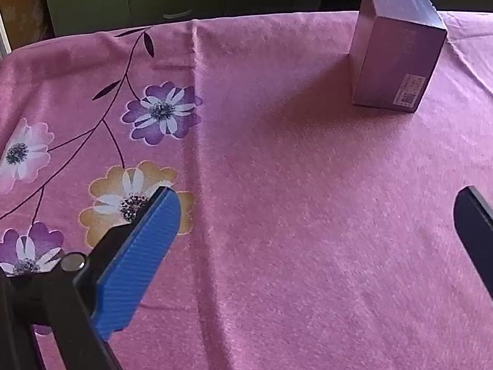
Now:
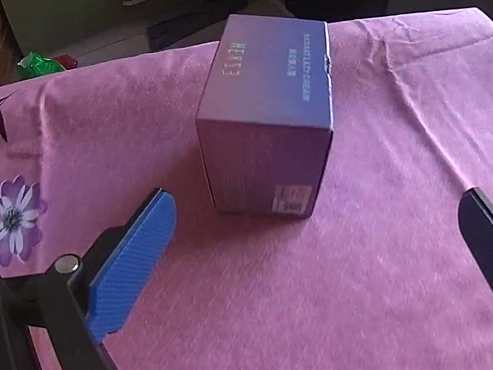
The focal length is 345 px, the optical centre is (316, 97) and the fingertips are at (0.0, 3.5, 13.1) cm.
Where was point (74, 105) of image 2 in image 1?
[226, 35]
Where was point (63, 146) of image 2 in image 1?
[214, 63]
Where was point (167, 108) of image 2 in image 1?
[303, 46]
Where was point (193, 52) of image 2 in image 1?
[317, 14]
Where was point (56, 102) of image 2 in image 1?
[208, 31]
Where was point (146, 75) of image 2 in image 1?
[286, 22]
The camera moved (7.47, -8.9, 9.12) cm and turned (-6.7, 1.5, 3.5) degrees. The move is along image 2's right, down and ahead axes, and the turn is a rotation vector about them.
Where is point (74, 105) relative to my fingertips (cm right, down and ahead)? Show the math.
In image 1: (226, 35)
Lens distortion: too large to triangulate
Depth by eye ~ 19.7 cm
Right of the camera ~ -16.9 cm
Down from the camera ~ 0.6 cm
From the fingertips = (right, down, depth) - fingertips = (-16.9, 0.6, 19.7) - (0.0, 3.5, 13.1) = (-16.9, -2.9, 6.6) cm
Would the fingertips close on that exact spot? no
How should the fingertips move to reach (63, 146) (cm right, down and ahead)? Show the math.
In image 1: (214, 63)
Lens distortion: too large to triangulate
Depth by eye ~ 18.7 cm
Right of the camera ~ -17.2 cm
Down from the camera ~ 3.4 cm
From the fingertips = (right, down, depth) - fingertips = (-17.2, 3.4, 18.7) - (0.0, 3.5, 13.1) = (-17.2, -0.1, 5.6) cm
Would the fingertips close on that exact spot? no
